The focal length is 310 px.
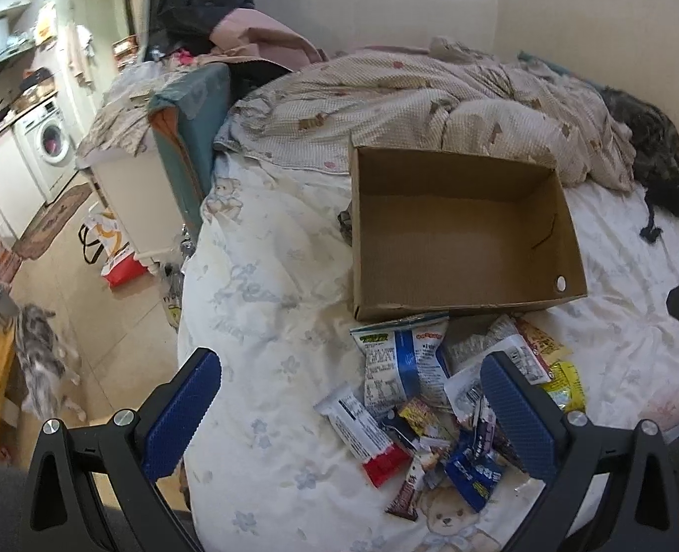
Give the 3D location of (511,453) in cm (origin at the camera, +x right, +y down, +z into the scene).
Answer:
(15.9, 16.9, 21.9)

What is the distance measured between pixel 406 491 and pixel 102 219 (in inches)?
53.07

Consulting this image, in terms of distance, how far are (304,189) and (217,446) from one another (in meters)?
0.444

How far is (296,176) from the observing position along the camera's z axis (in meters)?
0.577

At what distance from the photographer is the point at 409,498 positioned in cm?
20.6

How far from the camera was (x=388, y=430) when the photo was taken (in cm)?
26.3

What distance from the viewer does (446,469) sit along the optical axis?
21.1cm

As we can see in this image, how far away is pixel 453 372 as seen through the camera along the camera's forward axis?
11.89 inches

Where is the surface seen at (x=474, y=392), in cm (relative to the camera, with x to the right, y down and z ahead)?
(12.6, 11.1, 25.4)

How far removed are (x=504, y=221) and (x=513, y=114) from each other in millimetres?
287

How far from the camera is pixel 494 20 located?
1.180 metres

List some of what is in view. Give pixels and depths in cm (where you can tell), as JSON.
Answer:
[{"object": "crumpled beige duvet", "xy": [422, 105], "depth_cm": 57.3}, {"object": "grey cat", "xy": [40, 363]}, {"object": "white cabinet", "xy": [134, 204], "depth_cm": 75.9}, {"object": "empty open cardboard box", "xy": [467, 239], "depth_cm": 39.9}, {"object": "blue packet", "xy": [472, 475], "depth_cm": 21.3}, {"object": "white-and-red bar", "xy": [363, 433], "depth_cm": 25.8}]

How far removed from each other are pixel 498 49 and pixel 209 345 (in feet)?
6.895

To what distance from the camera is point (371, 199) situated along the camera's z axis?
0.414 metres

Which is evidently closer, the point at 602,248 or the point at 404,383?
the point at 404,383

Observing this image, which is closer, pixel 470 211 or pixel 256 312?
pixel 256 312

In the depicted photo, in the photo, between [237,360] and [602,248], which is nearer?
[237,360]

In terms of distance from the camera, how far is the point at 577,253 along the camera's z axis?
0.292m
